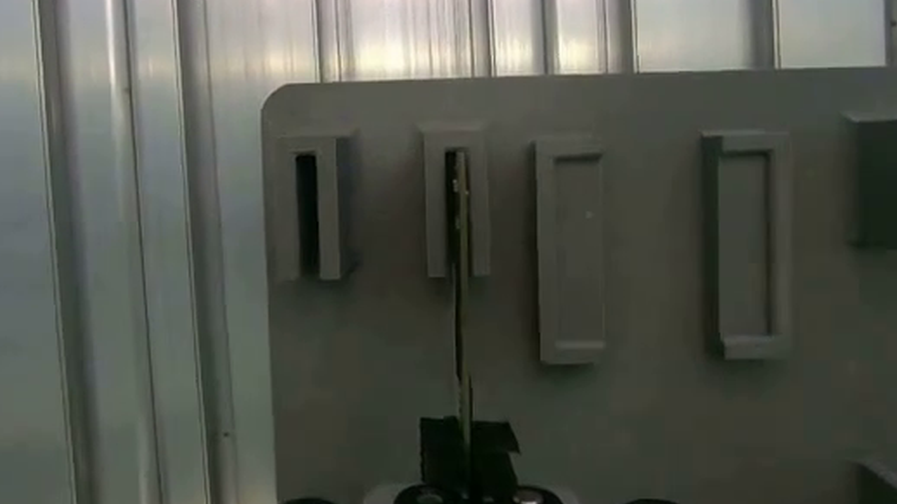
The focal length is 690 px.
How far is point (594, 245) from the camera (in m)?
0.178
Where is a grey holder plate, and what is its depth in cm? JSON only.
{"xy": [695, 335], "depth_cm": 18.7}
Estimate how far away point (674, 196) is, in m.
0.185
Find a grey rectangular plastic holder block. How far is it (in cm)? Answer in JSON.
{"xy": [748, 182], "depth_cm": 17.6}
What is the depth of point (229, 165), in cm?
19.5
